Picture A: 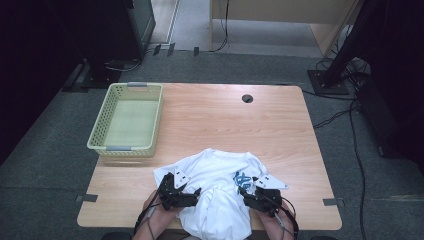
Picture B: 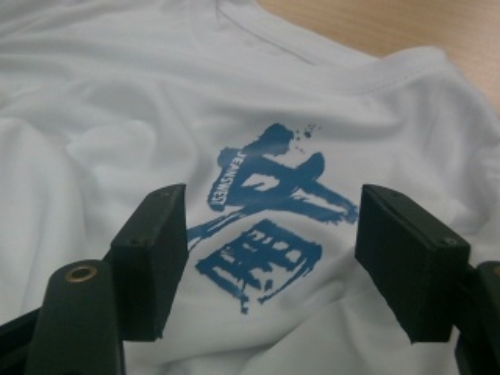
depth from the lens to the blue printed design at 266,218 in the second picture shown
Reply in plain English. It's about 11.2 cm away.
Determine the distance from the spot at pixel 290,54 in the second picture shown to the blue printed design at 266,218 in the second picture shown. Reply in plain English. ~11.3 cm
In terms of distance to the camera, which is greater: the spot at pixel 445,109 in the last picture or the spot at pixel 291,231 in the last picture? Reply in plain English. That's the spot at pixel 445,109 in the last picture.
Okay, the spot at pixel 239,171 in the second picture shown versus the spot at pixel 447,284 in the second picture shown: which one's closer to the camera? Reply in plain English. The spot at pixel 447,284 in the second picture shown is closer to the camera.
